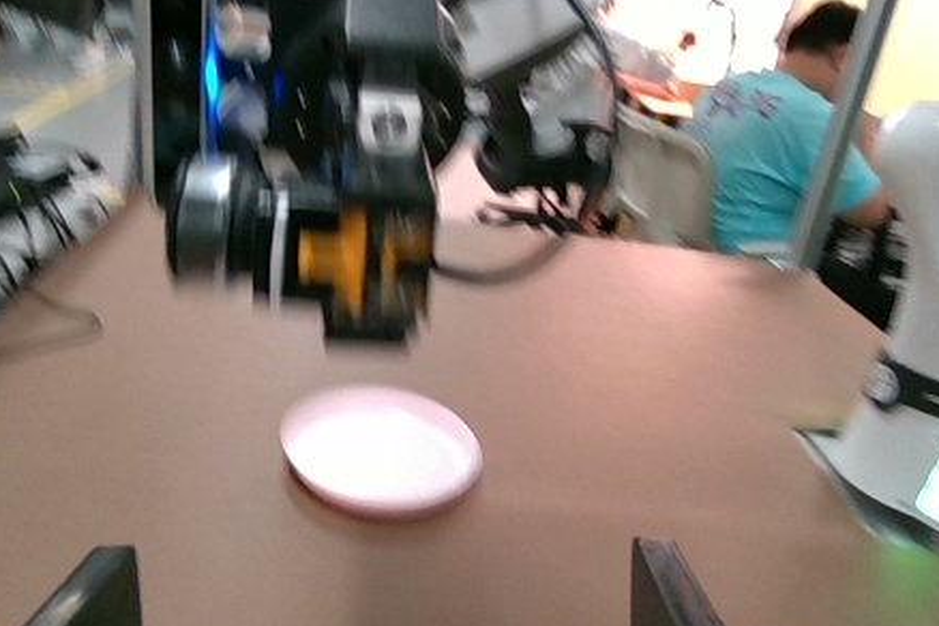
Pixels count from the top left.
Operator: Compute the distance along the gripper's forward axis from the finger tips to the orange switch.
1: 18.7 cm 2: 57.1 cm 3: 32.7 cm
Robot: 1: 18.7 cm
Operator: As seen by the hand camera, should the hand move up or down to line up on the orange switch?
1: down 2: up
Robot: 2: up
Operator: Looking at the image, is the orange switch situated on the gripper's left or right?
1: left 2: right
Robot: 1: left
